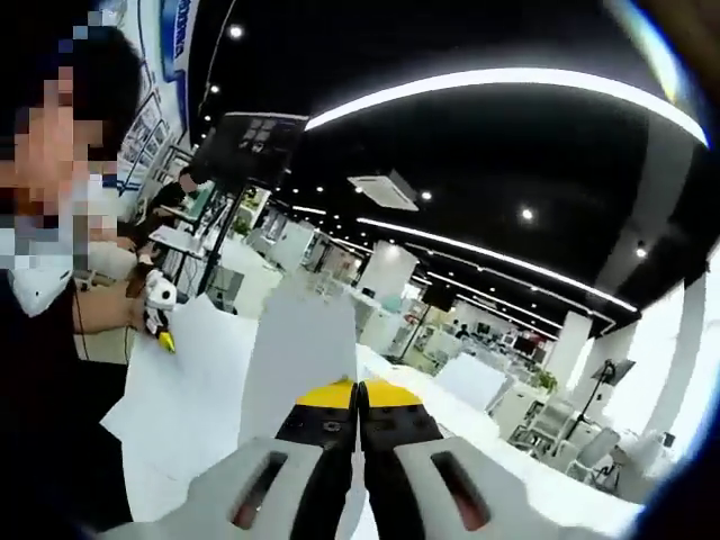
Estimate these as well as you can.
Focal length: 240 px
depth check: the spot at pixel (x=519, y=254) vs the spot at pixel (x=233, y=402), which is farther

The spot at pixel (x=519, y=254).

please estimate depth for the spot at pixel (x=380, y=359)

1.28 m.

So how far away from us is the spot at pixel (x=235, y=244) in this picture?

2.89 m.

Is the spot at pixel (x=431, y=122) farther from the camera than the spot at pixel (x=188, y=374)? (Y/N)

Y.

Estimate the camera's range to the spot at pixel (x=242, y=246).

3.00 m.

